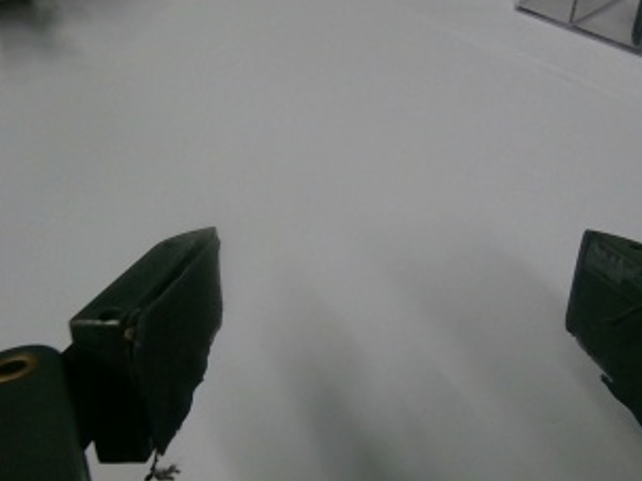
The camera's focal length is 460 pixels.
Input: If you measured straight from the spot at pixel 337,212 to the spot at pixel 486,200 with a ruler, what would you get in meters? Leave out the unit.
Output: 0.060
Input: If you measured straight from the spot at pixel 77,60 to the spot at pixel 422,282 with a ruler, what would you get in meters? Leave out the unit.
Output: 0.300
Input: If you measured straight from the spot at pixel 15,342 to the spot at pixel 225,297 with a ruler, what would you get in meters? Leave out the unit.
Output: 0.081
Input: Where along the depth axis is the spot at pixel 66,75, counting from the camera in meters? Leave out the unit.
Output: 0.317
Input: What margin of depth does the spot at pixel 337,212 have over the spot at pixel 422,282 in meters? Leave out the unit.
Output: 0.029
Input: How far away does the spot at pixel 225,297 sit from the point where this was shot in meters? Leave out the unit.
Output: 0.175
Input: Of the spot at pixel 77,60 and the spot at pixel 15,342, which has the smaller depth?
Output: spot at pixel 15,342
